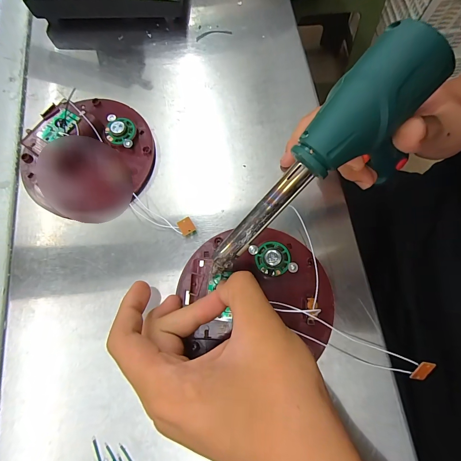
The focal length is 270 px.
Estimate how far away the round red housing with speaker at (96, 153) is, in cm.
25.1
